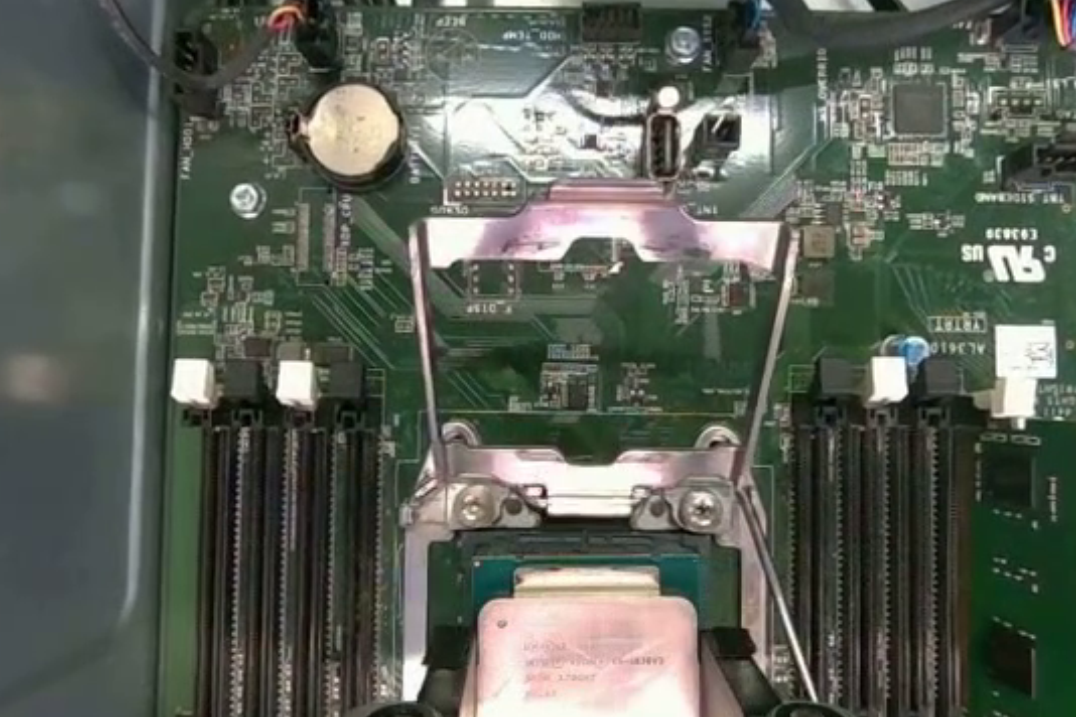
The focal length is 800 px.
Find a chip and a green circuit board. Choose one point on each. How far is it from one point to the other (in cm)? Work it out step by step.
Chip: pixel (917, 101), depth ≈ 17.4 cm
Green circuit board: pixel (595, 353), depth ≈ 17.1 cm
Gap across the image ≈ 9.0 cm
Depth gap = 17.4 - 17.1 = 0.3 cm
Distance = sqrt(gap across the image^2 + depth gap^2) = sqrt(9.0^2 + 0.3^2) = 9.0 cm
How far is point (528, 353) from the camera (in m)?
0.171
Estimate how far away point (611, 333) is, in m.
0.171
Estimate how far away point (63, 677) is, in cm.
14.1
